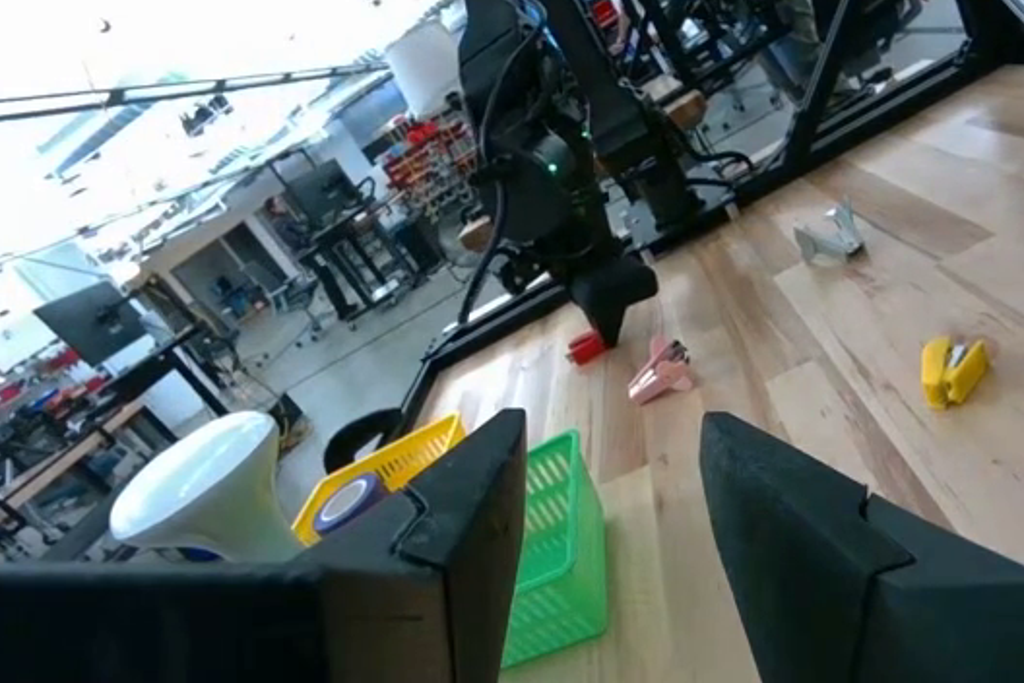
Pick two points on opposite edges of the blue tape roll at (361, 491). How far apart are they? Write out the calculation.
Real size ≈ 6.2 cm
Edge pixels: (313, 525), (379, 481)
Apparent size = √((379 − 313)² + (525 − 481)²) = 79 px
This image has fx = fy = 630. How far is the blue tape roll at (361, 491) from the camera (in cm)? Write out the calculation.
Distance from the camera = focal length × real size ÷ apparent size = 630 × 6.2 ÷ 79 = 49.4 cm
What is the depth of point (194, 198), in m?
4.48
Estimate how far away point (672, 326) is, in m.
0.58
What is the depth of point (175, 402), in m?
3.62
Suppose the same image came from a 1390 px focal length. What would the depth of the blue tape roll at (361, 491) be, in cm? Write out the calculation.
Distance from the camera = focal length × real size ÷ apparent size = 1390 × 6.2 ÷ 79 = 109.1 cm
